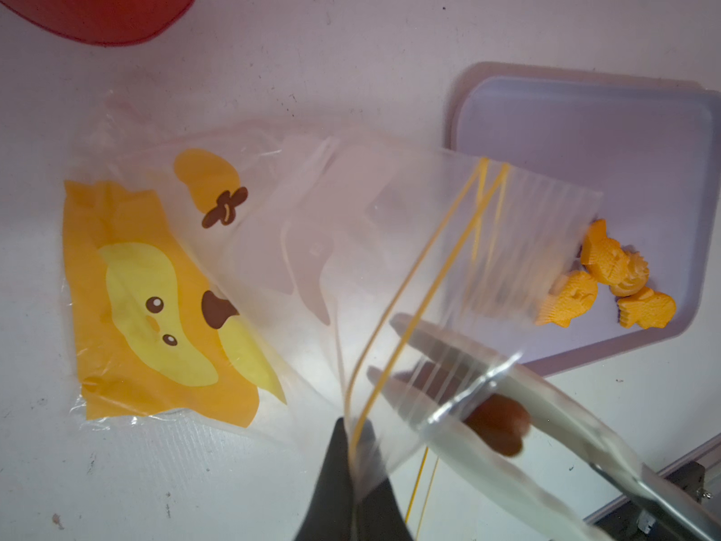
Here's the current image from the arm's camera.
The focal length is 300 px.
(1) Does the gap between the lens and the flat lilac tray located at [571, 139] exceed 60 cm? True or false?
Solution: false
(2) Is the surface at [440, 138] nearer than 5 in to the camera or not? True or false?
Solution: false
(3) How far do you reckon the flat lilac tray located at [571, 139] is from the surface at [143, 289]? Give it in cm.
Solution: 32.3 cm
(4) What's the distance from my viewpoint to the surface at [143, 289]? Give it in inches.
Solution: 6.1 in
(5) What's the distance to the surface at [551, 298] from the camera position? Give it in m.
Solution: 0.262 m
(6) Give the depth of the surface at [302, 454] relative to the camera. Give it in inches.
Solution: 8.6 in
